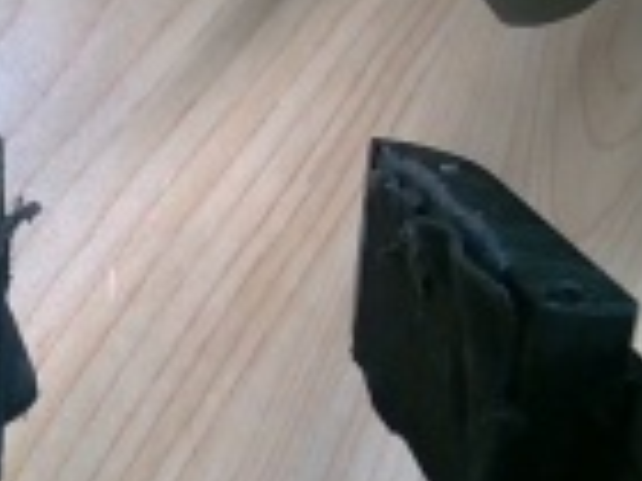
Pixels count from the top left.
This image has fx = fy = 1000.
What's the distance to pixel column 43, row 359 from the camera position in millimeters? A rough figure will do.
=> 172
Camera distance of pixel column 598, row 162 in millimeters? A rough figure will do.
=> 255
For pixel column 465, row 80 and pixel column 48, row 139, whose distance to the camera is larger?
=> pixel column 465, row 80
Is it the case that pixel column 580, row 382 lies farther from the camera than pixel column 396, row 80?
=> No
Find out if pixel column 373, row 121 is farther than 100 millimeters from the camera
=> Yes
